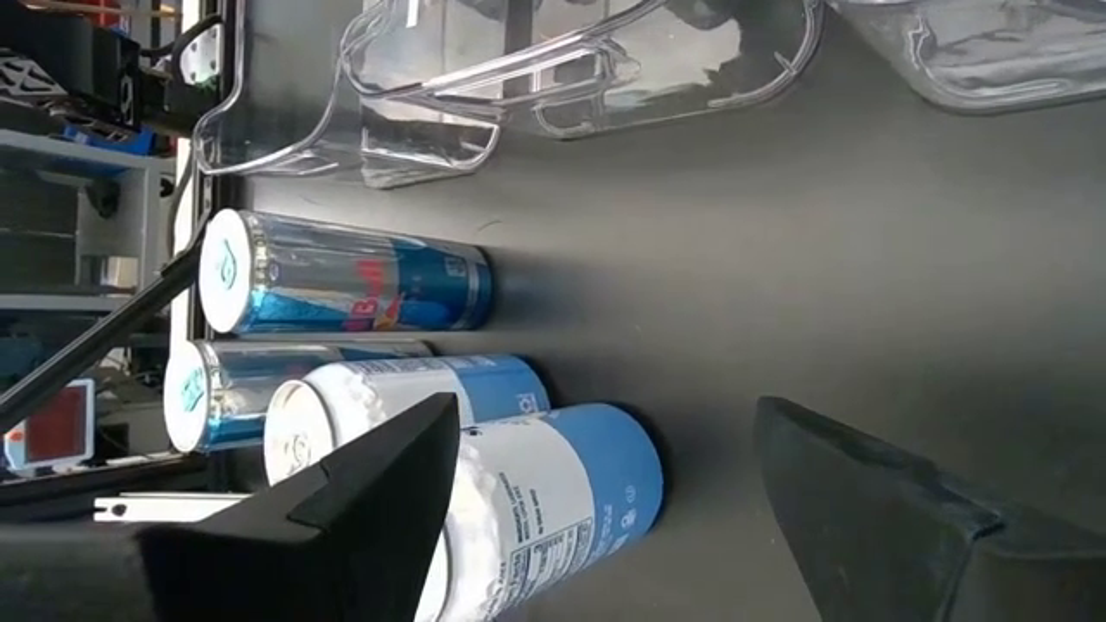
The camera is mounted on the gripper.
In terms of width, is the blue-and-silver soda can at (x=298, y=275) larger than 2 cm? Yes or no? Yes
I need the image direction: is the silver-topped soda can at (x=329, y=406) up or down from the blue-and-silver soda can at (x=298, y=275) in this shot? down
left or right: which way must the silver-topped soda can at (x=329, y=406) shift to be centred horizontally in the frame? right
